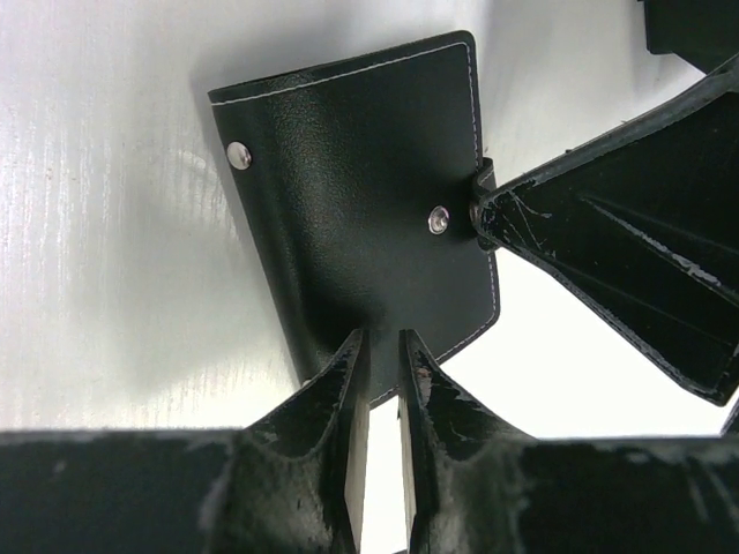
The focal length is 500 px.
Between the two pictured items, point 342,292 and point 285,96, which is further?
point 342,292

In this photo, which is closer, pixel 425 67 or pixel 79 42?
pixel 79 42

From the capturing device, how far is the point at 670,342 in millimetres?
107

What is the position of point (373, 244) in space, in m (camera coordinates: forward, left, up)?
(0.148, -0.001, 0.010)

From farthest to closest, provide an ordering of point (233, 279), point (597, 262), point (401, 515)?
point (401, 515)
point (233, 279)
point (597, 262)

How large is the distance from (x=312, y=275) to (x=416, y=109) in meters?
0.056

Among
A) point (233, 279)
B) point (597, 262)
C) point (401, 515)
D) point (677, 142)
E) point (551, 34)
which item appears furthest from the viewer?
point (401, 515)

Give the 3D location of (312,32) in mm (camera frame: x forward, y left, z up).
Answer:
(139, 16, 68)

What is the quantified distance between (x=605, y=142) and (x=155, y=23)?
0.109 metres

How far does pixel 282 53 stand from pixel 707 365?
129 millimetres

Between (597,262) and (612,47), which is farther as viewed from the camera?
(612,47)

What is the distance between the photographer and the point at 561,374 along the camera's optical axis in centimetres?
24.5

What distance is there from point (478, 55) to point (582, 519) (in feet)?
0.555

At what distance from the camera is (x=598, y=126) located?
8.34 inches

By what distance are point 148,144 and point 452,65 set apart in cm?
8.6

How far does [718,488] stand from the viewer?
3.0cm

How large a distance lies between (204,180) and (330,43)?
0.053 meters

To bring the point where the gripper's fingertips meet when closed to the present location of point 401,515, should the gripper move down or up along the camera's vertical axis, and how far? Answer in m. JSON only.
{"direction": "down", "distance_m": 0.083}

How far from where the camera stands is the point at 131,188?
4.99 inches

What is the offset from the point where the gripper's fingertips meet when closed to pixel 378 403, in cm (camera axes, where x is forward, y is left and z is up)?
(1.7, 0.1, -2.3)

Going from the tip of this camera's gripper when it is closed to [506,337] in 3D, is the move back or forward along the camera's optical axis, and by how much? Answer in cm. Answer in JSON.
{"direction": "forward", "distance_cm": 6.6}

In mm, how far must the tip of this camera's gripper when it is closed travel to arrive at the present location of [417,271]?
26

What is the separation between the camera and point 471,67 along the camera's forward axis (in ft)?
0.487

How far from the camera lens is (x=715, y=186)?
93 mm

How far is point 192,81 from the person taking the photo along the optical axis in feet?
0.418

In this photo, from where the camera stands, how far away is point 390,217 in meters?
0.148

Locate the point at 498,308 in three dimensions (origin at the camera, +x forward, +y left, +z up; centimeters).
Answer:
(18.5, -4.8, -1.2)
